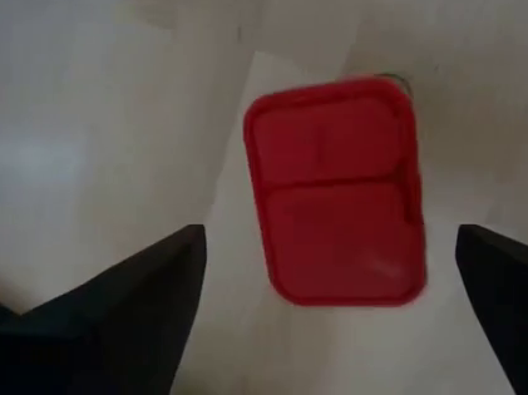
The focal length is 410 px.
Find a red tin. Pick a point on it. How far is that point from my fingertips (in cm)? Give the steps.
Where the fingertips would meet: pixel (334, 243), depth ≈ 11.0 cm
Red tin: pixel (337, 192), depth ≈ 11.4 cm
Ahead = object depth - fingertip depth = 11.4 - 11.0 = 0.4 cm
Right of the fingertips ≈ 0.2 cm
Down from the fingertips ≈ -1.3 cm
Total distance = √(ahead² + right² + down²) = √(0.4² + 0.2² + (-1.3)²) = 1.4 cm
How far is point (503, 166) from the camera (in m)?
0.180
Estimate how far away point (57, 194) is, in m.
0.254
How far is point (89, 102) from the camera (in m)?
0.231
